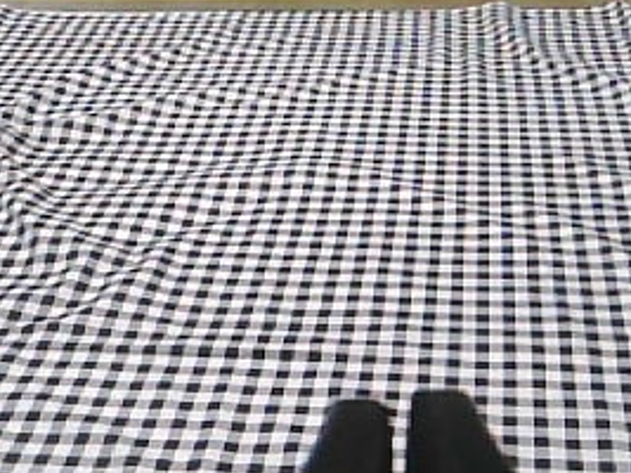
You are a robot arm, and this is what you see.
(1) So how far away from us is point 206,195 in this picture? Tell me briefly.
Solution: It's roughly 110.9 cm from the lens.
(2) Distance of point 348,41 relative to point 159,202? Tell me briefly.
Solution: That's roughly 42.1 cm.
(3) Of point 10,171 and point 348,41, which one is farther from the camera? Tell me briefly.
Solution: It would be point 348,41.
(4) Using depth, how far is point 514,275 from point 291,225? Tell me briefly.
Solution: About 21.1 cm.
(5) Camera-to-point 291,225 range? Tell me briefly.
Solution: Its depth is about 105.0 cm.
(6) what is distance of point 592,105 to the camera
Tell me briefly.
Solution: I'd say 121.6 cm.
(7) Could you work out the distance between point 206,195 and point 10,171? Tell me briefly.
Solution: About 20.9 cm, straight-line.
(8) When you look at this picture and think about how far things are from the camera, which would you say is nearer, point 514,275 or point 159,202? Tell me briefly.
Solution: Point 514,275 is closer to the camera.
